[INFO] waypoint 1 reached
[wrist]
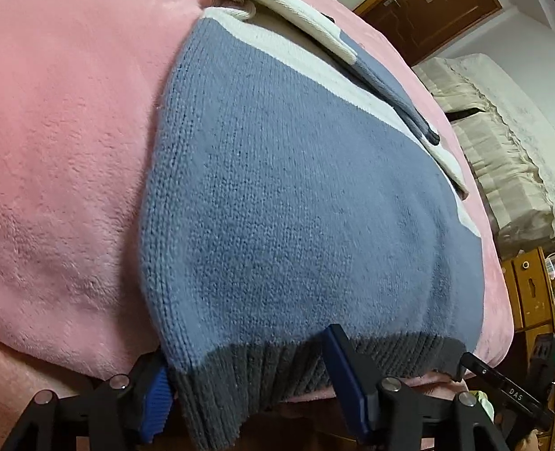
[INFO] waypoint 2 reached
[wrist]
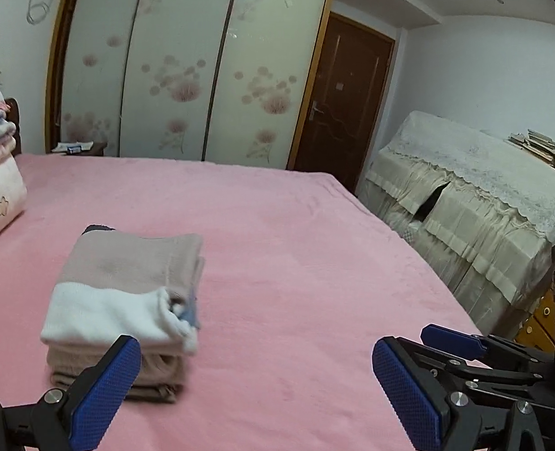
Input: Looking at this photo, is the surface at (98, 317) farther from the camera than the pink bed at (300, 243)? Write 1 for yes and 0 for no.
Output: 0
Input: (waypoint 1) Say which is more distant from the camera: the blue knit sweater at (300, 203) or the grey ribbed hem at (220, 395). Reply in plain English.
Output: My answer is the blue knit sweater.
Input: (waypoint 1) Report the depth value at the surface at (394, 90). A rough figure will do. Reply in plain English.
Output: Maybe 303 millimeters.
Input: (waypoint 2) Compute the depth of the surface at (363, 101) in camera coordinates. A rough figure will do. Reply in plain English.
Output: 2815 millimeters, roughly.
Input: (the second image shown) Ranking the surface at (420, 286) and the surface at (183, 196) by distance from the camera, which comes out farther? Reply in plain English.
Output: The surface at (183, 196) lies farther out.
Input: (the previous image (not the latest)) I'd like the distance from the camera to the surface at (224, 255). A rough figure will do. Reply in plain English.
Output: I'd say 93 millimeters.
